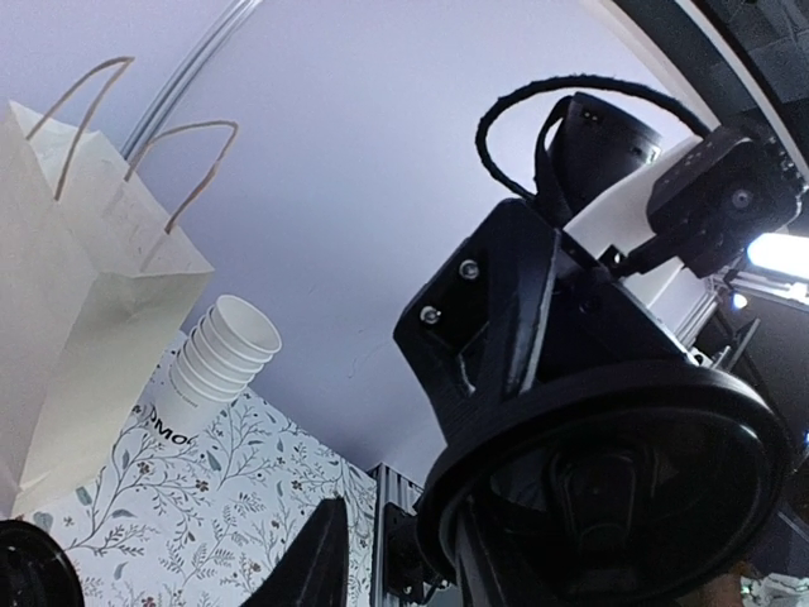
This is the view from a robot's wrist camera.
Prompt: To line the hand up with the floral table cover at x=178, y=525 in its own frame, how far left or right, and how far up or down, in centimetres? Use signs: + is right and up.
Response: (-23.3, -28.6)

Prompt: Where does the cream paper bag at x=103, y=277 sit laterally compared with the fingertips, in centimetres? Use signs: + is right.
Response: -15.4

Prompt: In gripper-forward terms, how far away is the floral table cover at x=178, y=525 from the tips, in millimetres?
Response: 166

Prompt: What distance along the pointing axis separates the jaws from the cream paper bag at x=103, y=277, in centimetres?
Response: 10.9

